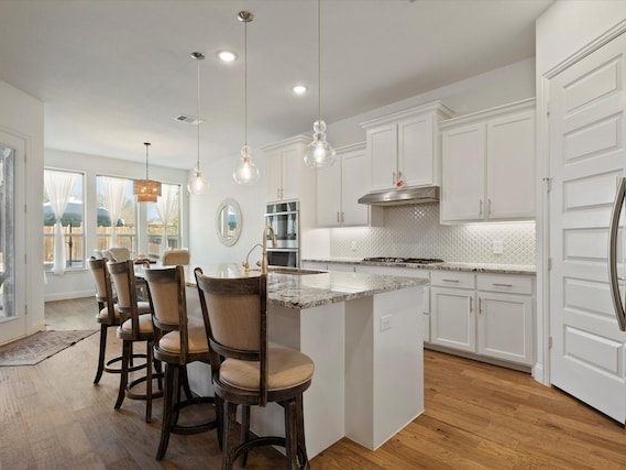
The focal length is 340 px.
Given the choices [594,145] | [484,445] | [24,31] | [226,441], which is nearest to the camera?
[226,441]

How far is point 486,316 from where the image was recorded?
319 cm

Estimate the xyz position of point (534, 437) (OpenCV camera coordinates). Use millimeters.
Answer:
(1309, 1201, 2059)

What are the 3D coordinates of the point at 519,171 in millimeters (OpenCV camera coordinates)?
(1914, -592, 3216)

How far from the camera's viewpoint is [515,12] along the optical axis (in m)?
2.75

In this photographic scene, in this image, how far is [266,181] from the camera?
5438 millimetres

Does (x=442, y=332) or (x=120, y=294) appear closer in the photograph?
(x=120, y=294)

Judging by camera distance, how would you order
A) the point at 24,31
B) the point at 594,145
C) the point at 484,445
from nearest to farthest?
the point at 484,445 < the point at 594,145 < the point at 24,31

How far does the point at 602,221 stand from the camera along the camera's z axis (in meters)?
2.31

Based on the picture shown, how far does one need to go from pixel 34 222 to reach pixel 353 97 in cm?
439

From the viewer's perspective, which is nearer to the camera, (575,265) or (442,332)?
(575,265)

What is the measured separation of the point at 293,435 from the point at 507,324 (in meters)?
2.47

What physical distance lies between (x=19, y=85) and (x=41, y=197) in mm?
1365

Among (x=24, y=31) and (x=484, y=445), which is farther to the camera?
(x=24, y=31)

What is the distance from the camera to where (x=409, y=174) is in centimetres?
390

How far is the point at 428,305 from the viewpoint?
3.56 meters

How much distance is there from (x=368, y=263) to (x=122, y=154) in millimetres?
5810

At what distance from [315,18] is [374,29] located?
53 centimetres

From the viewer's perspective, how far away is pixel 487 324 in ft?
10.5

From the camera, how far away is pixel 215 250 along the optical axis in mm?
7598

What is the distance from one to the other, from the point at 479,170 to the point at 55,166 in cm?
735

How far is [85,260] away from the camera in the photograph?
6.84 m

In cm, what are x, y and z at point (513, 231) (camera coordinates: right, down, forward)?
(202, -3, 351)
